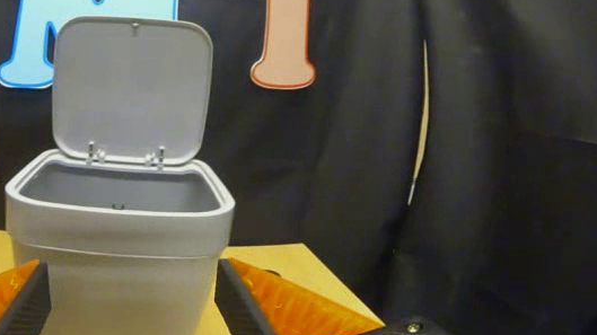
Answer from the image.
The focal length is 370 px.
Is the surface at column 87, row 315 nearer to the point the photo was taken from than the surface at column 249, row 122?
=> yes
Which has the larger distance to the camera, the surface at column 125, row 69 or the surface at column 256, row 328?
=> The surface at column 125, row 69.
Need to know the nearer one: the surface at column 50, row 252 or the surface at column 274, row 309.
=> The nearer one is the surface at column 274, row 309.
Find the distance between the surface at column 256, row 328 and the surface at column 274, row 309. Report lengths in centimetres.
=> Best guess: 1.2 cm.
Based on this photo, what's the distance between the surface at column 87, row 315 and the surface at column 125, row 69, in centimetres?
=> Estimated: 31.2 cm.
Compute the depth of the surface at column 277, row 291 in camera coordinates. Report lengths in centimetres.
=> The camera is 13.1 cm from the surface at column 277, row 291.
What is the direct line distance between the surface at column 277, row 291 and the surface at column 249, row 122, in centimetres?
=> Just about 60.9 cm.
